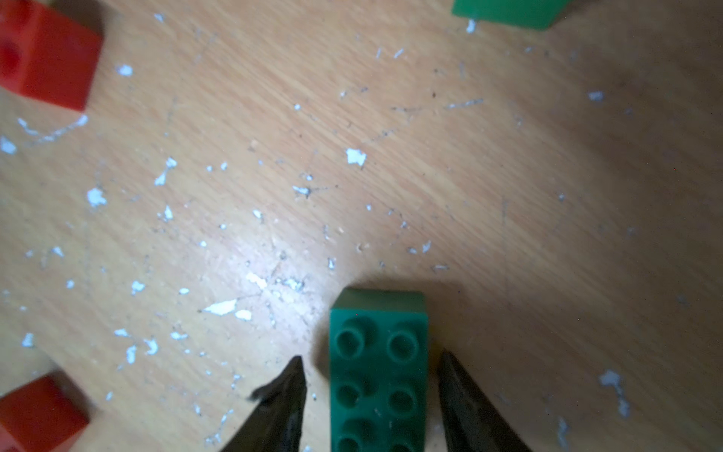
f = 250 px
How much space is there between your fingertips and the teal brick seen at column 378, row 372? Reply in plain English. 0.7 inches.
